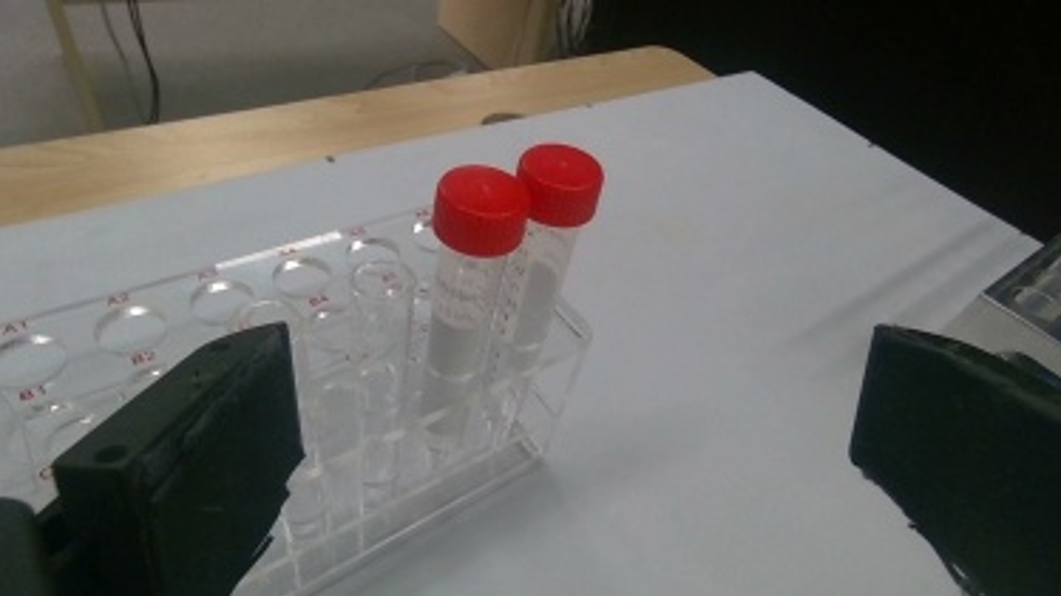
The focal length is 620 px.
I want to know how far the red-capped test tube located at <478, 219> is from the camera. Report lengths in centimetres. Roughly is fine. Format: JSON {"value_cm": 13}
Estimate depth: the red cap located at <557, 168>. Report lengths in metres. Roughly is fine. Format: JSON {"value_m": 0.15}
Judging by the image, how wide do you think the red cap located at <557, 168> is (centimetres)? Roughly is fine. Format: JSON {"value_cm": 2}
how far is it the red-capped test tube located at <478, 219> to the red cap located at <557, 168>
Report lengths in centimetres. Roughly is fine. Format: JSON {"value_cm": 3}
